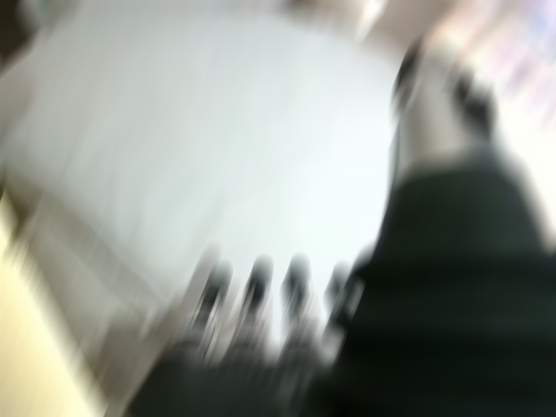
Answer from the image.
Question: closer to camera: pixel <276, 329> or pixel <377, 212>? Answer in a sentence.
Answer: In this photo, of pixel <276, 329> and pixel <377, 212>, the one closer to the camera is pixel <276, 329>.

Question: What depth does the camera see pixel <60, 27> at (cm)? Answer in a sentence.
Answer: The z-distance from the camera to pixel <60, 27> is 36.8cm.

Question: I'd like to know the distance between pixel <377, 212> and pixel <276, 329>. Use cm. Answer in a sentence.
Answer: The real-world distance between pixel <377, 212> and pixel <276, 329> is approximately 23.3cm.

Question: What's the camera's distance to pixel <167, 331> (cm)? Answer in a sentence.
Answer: The camera depth at pixel <167, 331> is 28.3cm.

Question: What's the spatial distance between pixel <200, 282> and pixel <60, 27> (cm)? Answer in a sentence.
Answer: Pixel <60, 27> lies at a distance from pixel <200, 282> of about 41.3cm.

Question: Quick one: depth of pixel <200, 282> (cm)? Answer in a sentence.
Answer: From the lens, pixel <200, 282> is about 26.9cm away.

